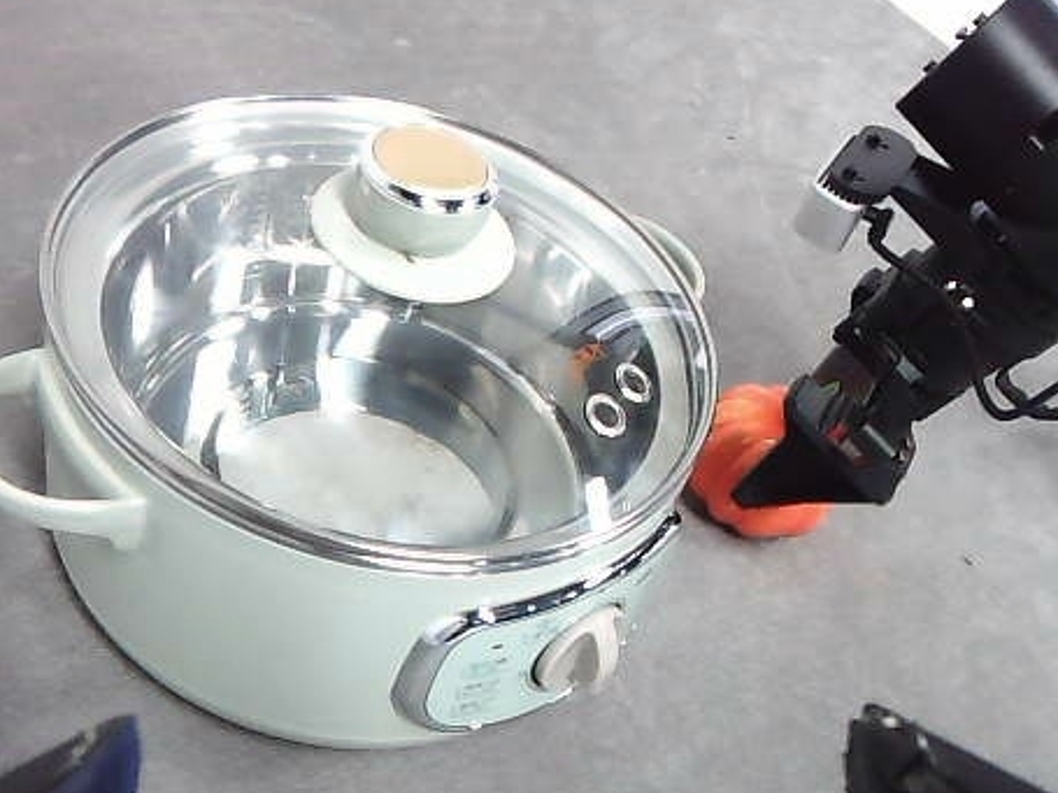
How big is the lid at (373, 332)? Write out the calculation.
True size: about 24.1 cm
Edges: (56, 214), (694, 453)
Size in the image = sqrt((694 - 56)^2 + (453 - 214)^2) = 681 px
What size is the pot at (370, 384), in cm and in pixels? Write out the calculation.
True size: about 23.6 cm
Edges: (43, 254), (650, 584)
Size in the image = sqrt((650 - 43)^2 + (584 - 254)^2) = 691 px
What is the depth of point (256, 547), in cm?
31.4
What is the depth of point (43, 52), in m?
0.669
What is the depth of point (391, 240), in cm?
34.8
